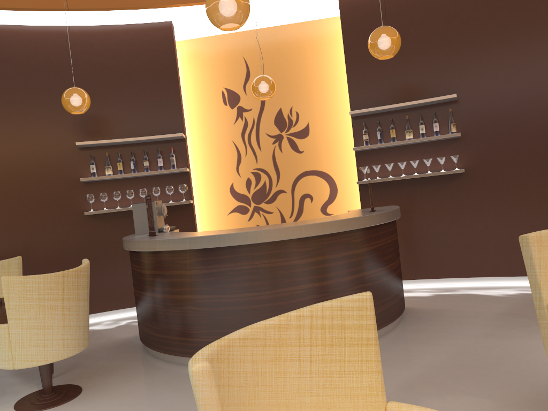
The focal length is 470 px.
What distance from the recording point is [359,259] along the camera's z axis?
403cm

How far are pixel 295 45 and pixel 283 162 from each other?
1710mm

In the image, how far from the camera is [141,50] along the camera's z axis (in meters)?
6.25

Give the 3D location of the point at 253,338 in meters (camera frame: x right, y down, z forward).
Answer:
(-0.06, 0.38, 1.37)

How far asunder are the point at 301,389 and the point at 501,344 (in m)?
2.88

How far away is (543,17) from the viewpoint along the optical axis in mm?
5198

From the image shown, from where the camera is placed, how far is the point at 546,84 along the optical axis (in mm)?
5231

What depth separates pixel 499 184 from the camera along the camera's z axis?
5.54 m

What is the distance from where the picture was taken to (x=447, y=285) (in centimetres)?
590

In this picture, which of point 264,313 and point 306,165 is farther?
point 306,165

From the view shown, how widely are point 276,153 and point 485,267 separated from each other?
126 inches

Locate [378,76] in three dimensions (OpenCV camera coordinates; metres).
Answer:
(1.31, -1.63, 5.97)

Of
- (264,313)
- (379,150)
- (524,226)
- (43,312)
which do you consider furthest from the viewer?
(379,150)

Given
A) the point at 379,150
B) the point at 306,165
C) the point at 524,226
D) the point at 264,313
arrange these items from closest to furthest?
the point at 264,313 < the point at 524,226 < the point at 379,150 < the point at 306,165

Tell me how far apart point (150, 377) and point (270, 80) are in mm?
3431

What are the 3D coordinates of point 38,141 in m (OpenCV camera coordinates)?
(-2.93, -0.80, 5.92)

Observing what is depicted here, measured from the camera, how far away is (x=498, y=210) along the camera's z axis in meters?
5.56

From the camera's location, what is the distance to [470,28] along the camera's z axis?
18.2ft

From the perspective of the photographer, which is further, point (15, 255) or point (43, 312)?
point (15, 255)

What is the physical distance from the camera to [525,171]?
540cm

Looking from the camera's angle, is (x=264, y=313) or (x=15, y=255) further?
(x=15, y=255)

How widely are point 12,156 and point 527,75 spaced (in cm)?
612

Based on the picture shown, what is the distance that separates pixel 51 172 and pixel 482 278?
5497mm
